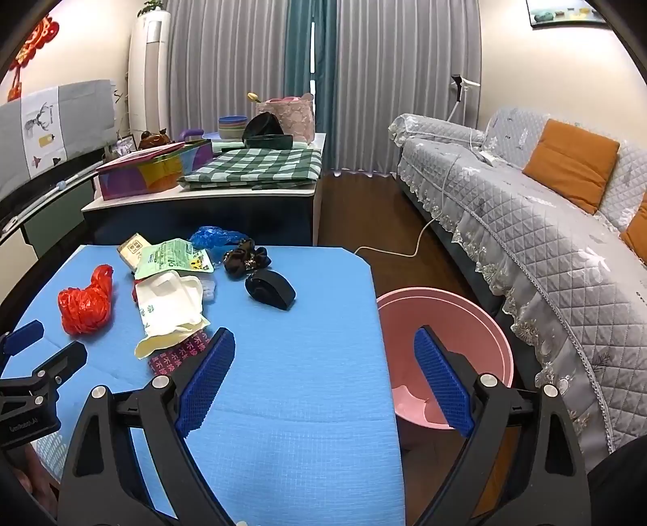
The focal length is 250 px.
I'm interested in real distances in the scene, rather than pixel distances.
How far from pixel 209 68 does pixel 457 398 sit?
2.56 metres

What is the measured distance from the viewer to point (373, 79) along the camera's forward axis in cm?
163.8

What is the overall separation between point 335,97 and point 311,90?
8.81 inches

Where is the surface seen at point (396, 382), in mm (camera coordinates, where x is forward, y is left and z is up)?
(479, -157, -252)

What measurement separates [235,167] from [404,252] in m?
0.77

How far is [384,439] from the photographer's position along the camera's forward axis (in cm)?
17.7

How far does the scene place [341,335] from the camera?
11.04 inches

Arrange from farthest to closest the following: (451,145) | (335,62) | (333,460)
(335,62)
(451,145)
(333,460)

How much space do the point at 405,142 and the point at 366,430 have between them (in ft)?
5.46

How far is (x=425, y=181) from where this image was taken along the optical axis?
3.699ft

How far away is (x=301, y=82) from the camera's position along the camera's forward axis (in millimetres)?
1654

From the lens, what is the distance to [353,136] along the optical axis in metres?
1.95

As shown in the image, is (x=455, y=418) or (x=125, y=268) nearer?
(x=455, y=418)

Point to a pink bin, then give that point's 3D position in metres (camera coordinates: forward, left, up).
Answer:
(444, 323), at (0.404, -0.219, -0.104)

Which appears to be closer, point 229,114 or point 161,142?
point 161,142

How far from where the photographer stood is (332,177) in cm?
197.4

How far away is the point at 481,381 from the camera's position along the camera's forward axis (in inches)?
2.56

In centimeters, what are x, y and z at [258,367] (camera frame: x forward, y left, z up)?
(24.0, 6.8, -10.6)
